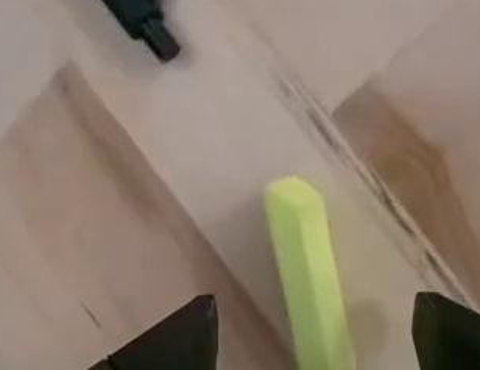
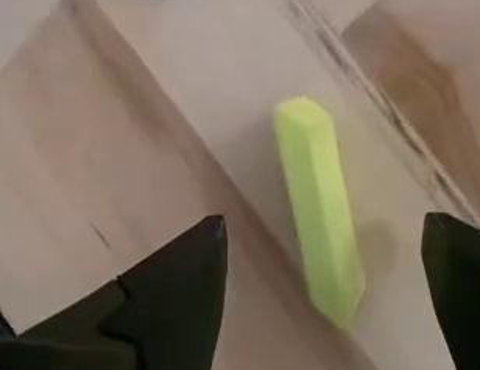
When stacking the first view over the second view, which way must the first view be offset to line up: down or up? up
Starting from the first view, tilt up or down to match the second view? down
